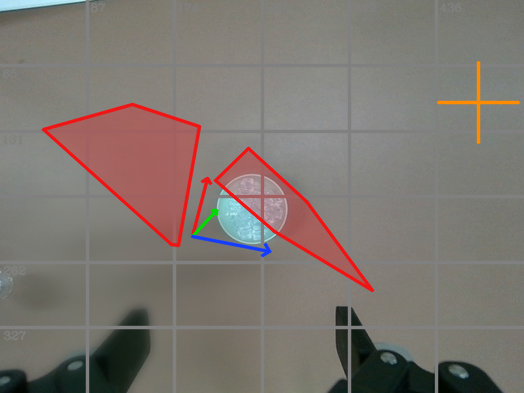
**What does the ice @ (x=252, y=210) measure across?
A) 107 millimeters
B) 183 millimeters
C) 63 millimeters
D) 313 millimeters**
A

